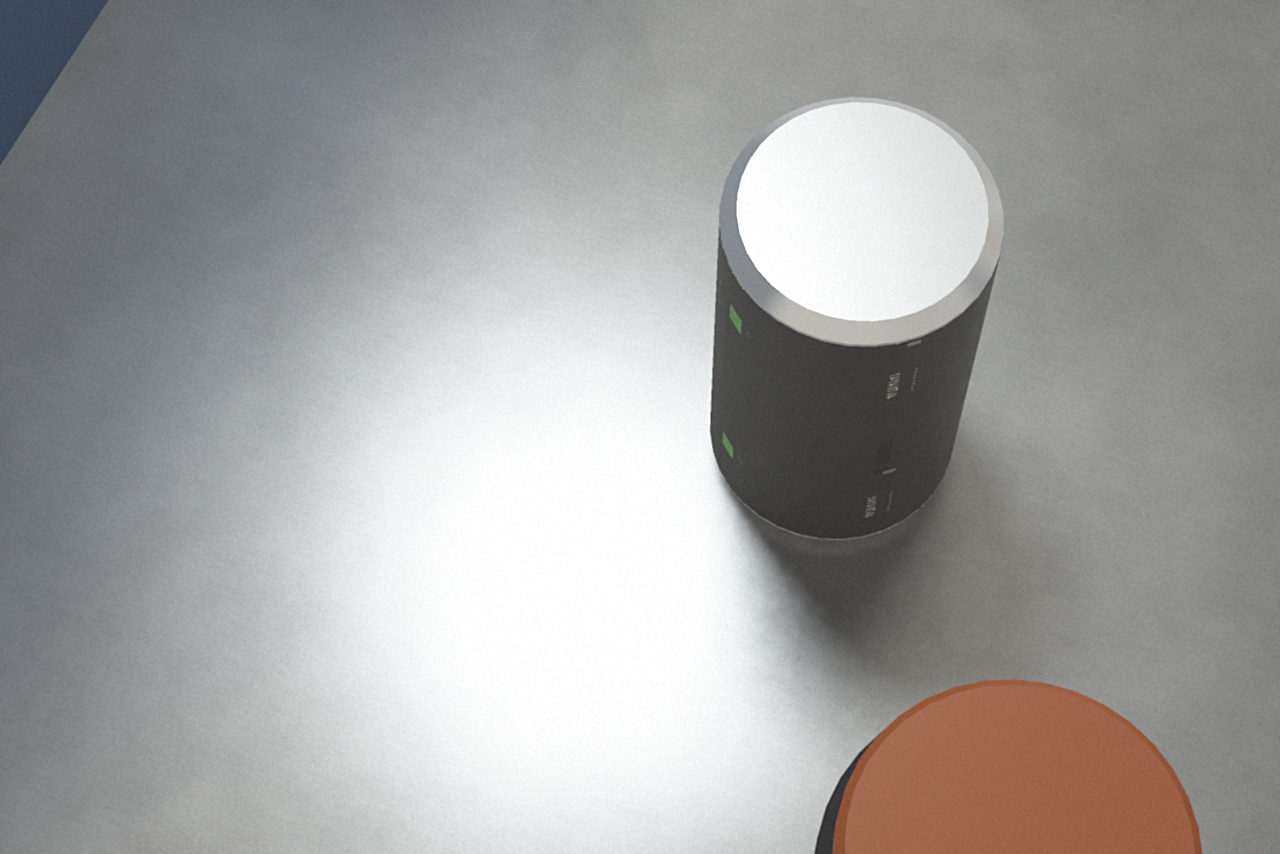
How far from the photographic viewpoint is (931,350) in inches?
24.32

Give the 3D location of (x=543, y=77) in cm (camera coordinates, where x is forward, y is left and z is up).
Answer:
(77.6, 2.8, 10.1)

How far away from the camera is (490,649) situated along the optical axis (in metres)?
0.701

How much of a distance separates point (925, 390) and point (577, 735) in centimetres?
13.3

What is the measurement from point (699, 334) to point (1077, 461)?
109mm

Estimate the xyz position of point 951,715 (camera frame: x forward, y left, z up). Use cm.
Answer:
(57.9, -6.7, -6.2)

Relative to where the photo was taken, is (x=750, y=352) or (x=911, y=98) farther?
(x=911, y=98)

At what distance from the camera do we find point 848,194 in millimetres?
618

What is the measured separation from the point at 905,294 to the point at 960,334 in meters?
0.022

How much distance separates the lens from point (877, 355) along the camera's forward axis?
61.1 cm

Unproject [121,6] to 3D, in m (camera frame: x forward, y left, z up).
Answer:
(0.787, 0.153, 0.124)

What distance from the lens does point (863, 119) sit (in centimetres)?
62.7

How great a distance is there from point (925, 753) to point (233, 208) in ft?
0.940

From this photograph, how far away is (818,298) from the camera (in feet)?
1.990

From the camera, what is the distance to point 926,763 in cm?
57.4

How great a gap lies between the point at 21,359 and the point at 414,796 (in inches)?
6.64

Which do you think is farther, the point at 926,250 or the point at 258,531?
the point at 258,531

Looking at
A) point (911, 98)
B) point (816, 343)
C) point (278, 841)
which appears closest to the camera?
point (816, 343)

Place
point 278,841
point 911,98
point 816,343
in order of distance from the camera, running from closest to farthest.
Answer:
1. point 816,343
2. point 278,841
3. point 911,98

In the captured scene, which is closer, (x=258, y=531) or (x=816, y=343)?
(x=816, y=343)

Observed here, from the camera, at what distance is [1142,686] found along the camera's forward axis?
696 millimetres

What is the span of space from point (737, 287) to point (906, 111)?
5.9cm

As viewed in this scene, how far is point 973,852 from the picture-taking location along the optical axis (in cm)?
56.6
